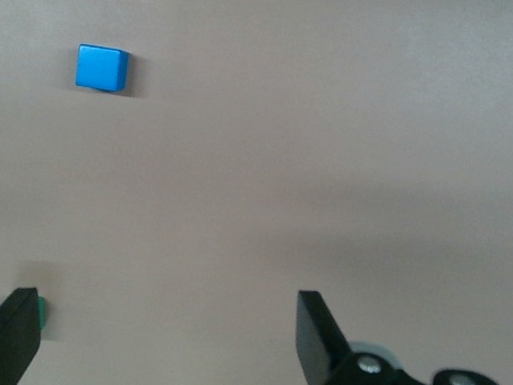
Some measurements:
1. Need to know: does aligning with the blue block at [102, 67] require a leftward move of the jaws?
Yes
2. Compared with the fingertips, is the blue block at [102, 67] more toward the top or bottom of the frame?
Top
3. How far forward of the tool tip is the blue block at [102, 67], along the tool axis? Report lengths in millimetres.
373mm
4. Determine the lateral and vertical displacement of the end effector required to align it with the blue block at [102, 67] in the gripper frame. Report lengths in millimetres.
104mm to the left, 106mm up
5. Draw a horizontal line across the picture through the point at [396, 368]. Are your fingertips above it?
Yes
